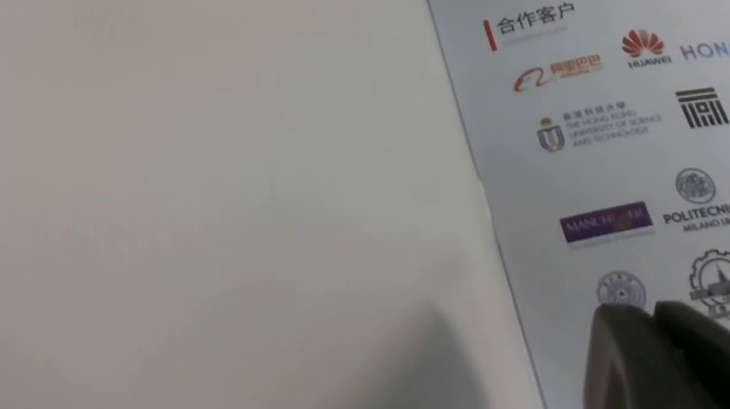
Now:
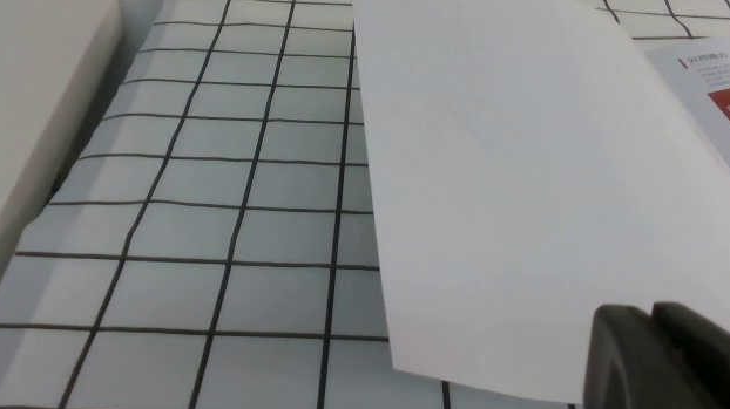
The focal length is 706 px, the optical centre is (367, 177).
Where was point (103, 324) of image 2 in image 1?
out of view
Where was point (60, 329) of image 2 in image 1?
out of view
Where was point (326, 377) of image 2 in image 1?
out of view
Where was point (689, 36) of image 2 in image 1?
out of view
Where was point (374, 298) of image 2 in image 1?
out of view
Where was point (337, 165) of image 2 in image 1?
out of view
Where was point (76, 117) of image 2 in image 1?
out of view
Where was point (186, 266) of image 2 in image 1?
out of view
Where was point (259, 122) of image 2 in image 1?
out of view
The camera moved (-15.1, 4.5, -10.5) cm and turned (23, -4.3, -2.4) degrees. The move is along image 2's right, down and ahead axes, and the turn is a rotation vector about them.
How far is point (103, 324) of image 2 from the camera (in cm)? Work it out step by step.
Same point in image 1: out of view, so can't triangulate
Estimated depth ≈ 30.5 cm
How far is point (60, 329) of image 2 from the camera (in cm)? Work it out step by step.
Same point in image 1: out of view, so can't triangulate
Estimated depth ≈ 30.1 cm
